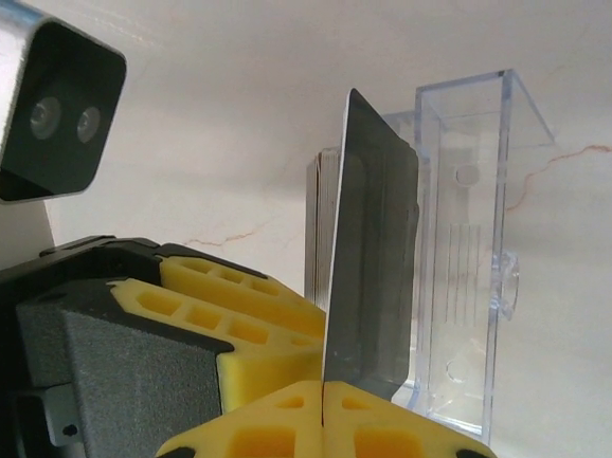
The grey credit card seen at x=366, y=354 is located 2.7 cm from the end effector's fingertips.
